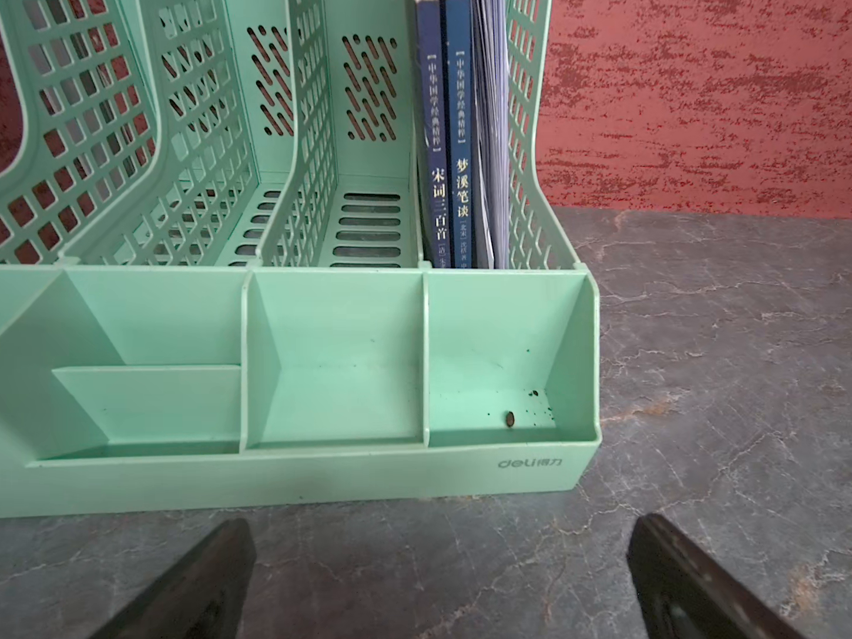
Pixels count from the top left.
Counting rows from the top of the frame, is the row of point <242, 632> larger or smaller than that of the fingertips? larger
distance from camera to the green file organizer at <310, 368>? approx. 21 cm
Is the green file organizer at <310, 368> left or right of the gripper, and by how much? left: 7 cm
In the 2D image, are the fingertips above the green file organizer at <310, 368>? no
